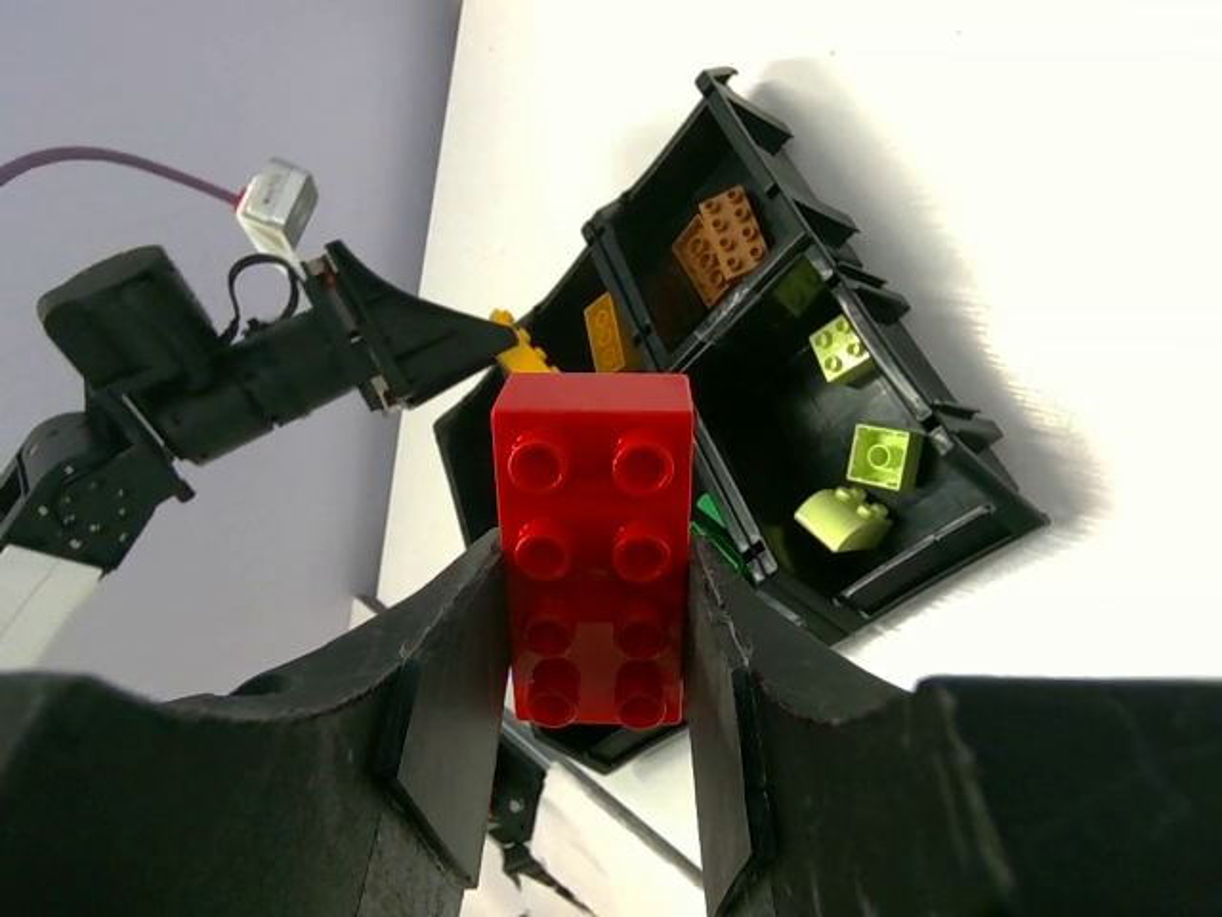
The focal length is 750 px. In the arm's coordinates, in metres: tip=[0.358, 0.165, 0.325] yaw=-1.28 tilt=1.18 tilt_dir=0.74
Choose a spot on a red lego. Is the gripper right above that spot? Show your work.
Red lego: pixel (592, 447)
Where the gripper would land: (1083, 541)
Offset right in the image: about 0.018 m, after correcting for the viewing angle (in raw pixels, the point is left of the landing spot)
Offset up in the image: about 0.018 m
Image right, in the arm's axes = (cos(yaw), sin(yaw)) = (cos(-1.28), sin(-1.28)) = (0.287, -0.958)
Image up, in the arm's axes = (-sin(yaw), cos(yaw)) = (0.958, 0.287)
Move = offset right * image right + offset up * image up = 0.018 * (0.287, -0.958) + 0.018 * (0.958, 0.287) = (0.022, -0.012) m
New position = tip + move = (0.358, 0.165) + (0.022, -0.012) = (0.380, 0.153) m
Distance to move = sqrt(0.022^2 + (-0.012)^2) = 0.025 m
Lined up (within 0.02 m)? 0.025 >= 0.02, so no
